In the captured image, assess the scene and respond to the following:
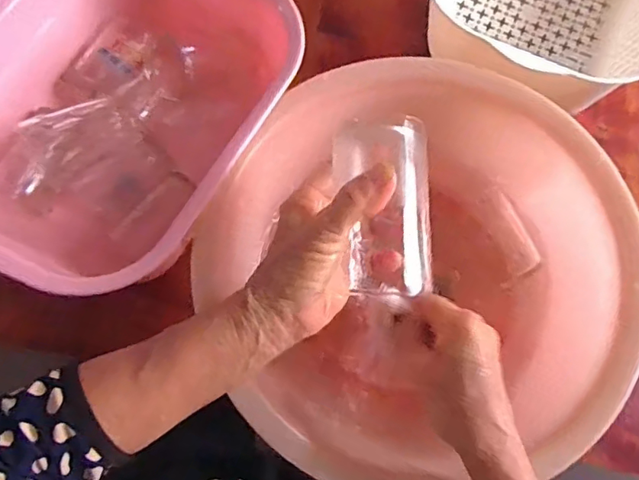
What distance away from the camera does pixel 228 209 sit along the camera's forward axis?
0.40 metres

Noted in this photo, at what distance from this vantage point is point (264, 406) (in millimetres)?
346

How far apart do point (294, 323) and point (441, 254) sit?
210 mm

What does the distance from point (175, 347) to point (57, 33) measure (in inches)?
13.13

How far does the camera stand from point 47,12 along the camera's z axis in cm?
46.4

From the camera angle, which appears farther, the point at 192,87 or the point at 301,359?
the point at 192,87

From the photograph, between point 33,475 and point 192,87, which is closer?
point 33,475

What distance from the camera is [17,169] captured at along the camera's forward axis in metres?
0.47

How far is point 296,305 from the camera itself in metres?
0.31

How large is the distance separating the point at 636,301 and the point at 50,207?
48.4cm

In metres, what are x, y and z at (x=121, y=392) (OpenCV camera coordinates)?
(-0.116, 0.090, 0.301)

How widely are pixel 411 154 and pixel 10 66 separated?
0.36 metres

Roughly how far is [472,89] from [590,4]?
0.841 feet

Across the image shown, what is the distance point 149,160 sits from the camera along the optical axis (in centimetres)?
47.9

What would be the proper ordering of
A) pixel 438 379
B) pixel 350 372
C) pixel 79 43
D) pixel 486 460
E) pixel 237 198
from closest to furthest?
pixel 486 460 < pixel 438 379 < pixel 237 198 < pixel 350 372 < pixel 79 43

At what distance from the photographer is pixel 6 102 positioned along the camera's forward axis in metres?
0.47

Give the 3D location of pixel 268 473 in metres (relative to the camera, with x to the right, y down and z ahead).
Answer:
(-0.049, 0.226, 0.492)

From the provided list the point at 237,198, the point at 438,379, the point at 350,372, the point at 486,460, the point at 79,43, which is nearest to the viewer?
the point at 486,460

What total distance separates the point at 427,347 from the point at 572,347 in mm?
148

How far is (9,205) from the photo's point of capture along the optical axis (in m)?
0.47

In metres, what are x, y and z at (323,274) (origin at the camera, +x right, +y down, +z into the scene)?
(0.002, 0.021, 0.306)

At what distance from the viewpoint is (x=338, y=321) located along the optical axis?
0.45m

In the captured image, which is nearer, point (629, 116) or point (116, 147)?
point (116, 147)
